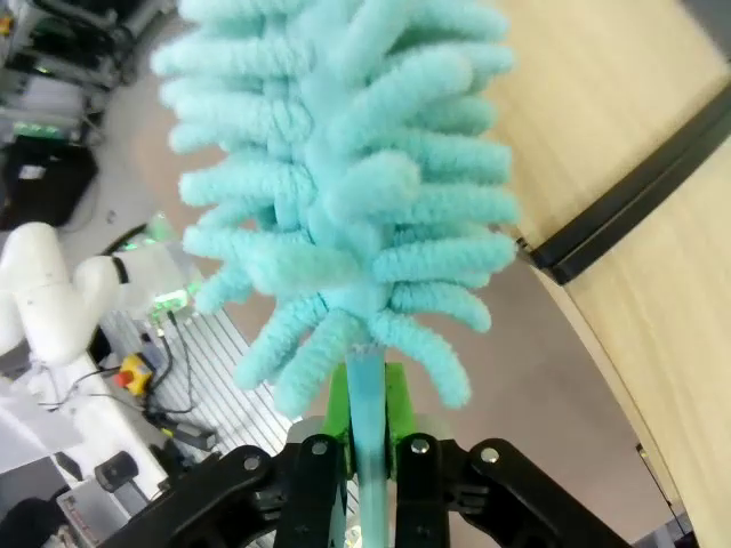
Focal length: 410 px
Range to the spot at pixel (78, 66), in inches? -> Approximately 61.3 inches.
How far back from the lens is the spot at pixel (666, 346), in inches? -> The camera is 7.8 inches from the spot at pixel (666, 346).
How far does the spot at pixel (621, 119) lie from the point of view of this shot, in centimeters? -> Estimated at 19.2 centimeters.
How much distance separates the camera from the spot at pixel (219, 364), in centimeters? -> The depth is 88.4 centimeters.
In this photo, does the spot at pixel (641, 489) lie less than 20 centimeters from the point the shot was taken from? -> No
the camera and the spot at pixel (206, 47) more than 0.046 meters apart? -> Yes
